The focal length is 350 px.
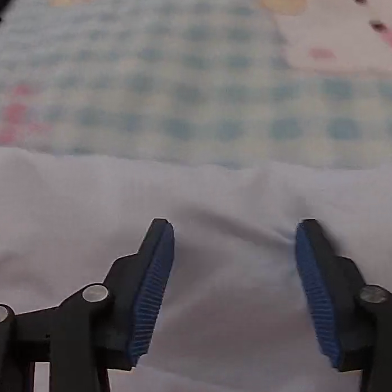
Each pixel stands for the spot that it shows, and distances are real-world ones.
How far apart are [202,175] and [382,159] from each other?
0.087 meters

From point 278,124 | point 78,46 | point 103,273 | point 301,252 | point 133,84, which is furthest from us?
point 78,46

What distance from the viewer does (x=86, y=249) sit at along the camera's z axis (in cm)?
14.3

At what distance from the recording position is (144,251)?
0.104 meters

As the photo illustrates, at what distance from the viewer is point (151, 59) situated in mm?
221

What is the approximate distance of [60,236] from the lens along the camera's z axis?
148 millimetres

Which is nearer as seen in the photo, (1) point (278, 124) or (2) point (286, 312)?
(2) point (286, 312)

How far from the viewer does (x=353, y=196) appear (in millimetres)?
120

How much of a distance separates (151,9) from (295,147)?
0.584 feet

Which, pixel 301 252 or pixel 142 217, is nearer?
pixel 301 252

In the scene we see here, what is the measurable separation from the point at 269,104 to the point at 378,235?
0.330ft

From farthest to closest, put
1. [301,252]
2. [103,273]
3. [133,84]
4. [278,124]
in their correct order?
[133,84]
[278,124]
[103,273]
[301,252]

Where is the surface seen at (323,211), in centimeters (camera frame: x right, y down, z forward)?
(4.7, 0.7, 12.1)

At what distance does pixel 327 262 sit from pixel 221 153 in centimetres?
9.7

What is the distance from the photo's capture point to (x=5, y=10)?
35.7 centimetres

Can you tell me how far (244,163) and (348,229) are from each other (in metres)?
0.069

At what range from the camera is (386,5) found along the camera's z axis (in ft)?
0.653

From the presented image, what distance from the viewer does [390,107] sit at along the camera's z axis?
0.517 feet

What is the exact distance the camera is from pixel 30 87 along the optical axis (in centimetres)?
24.8

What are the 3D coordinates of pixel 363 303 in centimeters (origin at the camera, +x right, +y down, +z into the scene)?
(3.9, 2.7, 7.3)

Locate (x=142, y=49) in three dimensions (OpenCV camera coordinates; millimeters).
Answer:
(-41, -103, 229)

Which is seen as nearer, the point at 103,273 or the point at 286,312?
the point at 286,312
